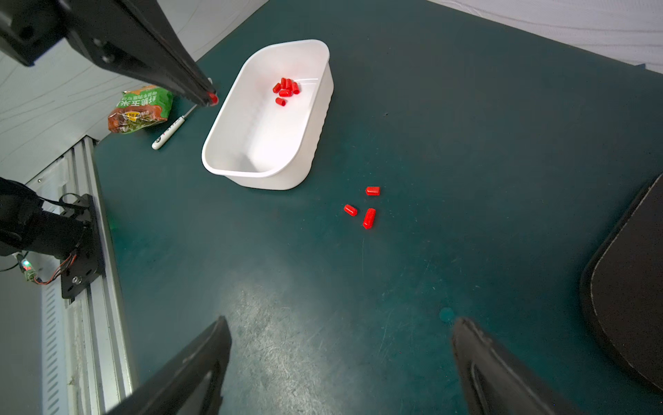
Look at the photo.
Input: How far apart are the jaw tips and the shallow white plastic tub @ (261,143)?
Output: 38.9 cm from the fingertips.
